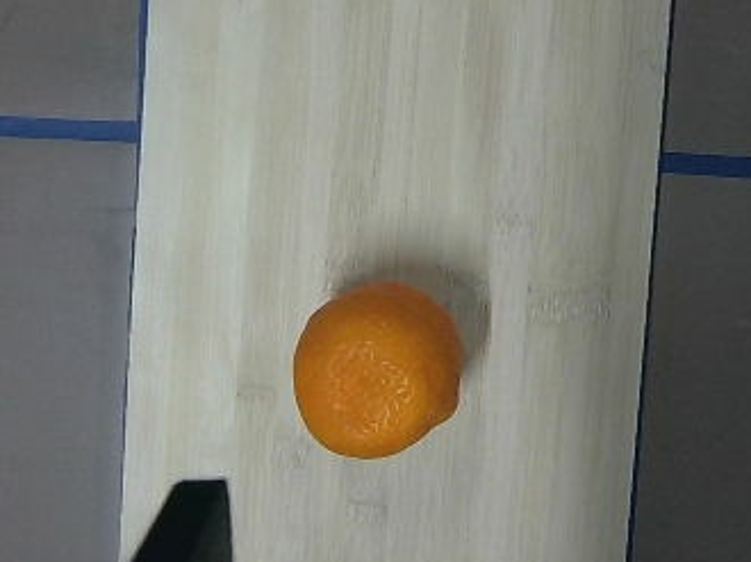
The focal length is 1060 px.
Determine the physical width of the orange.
about 0.073m
